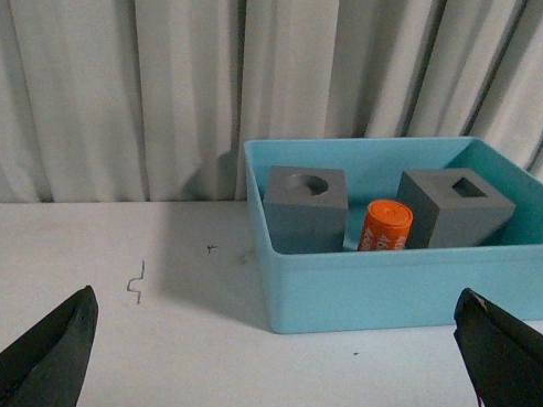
How far to the side of the end effector does the box seen at (404, 287) lie, in mm?
=> Right: 151 millimetres
how far ahead of the gripper tips is the box seen at (404, 287) along its axis
Measure in mm.
=> 225 millimetres
